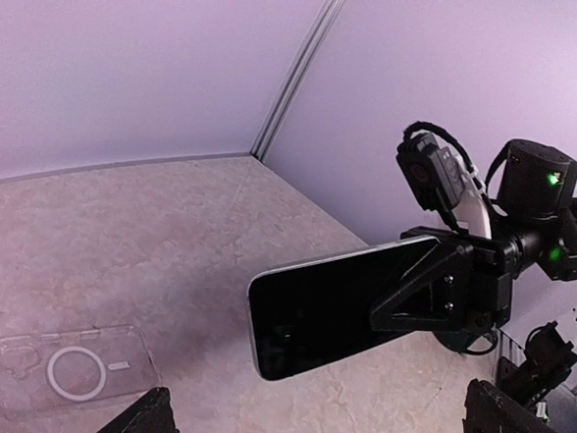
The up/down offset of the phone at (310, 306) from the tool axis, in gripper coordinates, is 0.038 meters down.
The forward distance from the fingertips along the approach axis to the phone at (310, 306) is 0.099 meters.
